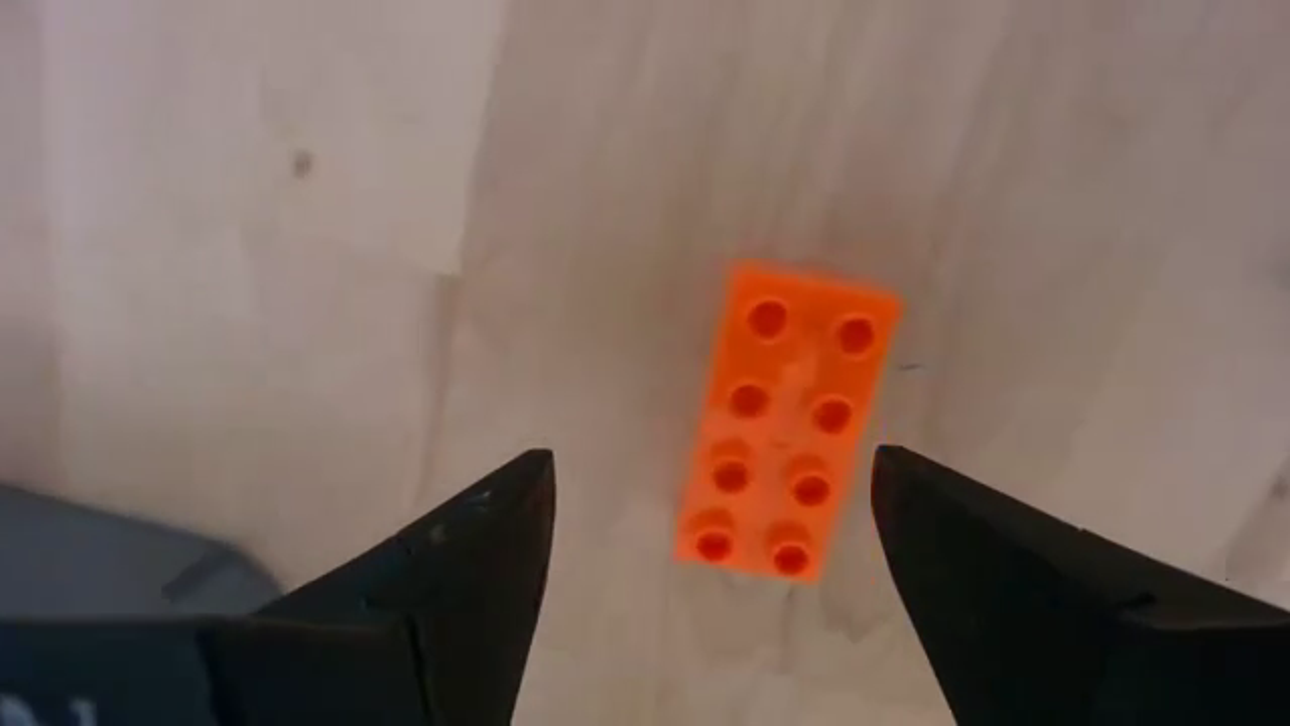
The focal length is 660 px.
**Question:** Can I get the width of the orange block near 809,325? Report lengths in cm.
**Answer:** about 3.0 centimeters

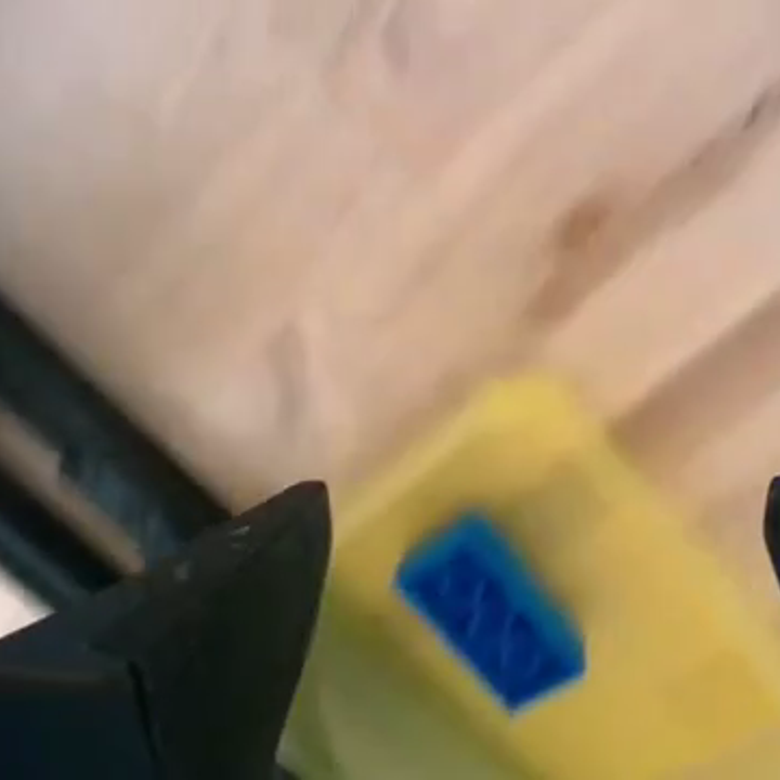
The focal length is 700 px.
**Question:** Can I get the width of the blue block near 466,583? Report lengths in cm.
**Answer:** about 3.7 centimeters

